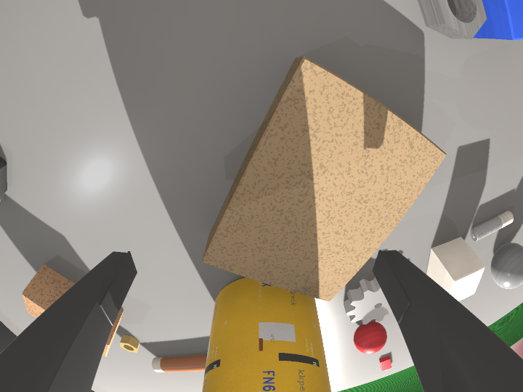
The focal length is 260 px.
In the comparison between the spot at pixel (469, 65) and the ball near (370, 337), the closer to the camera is the spot at pixel (469, 65).
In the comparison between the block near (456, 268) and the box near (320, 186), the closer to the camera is the box.
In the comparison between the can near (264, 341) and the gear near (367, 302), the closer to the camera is the can.
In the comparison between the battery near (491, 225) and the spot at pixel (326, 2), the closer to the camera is the spot at pixel (326, 2).
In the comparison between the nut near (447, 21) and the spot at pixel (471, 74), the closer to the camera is the nut near (447, 21).
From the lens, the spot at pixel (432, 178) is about 0.134 meters away.
